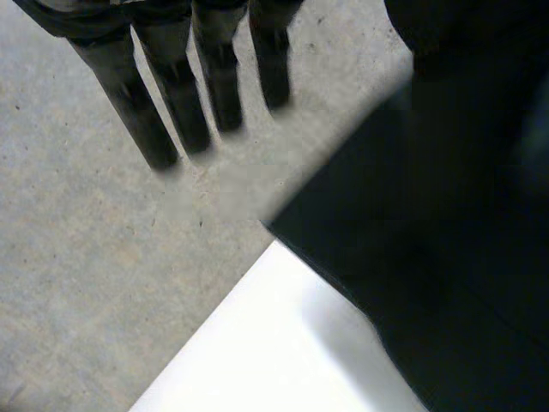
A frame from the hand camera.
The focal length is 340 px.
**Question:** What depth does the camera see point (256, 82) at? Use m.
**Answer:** 0.487 m.

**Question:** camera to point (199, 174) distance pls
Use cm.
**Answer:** 48.1 cm.

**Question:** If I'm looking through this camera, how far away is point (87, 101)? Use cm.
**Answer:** 44.2 cm.

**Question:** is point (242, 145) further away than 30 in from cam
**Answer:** No.

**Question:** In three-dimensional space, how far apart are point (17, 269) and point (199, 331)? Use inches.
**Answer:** 10.0 in.

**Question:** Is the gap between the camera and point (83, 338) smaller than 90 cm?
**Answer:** Yes.

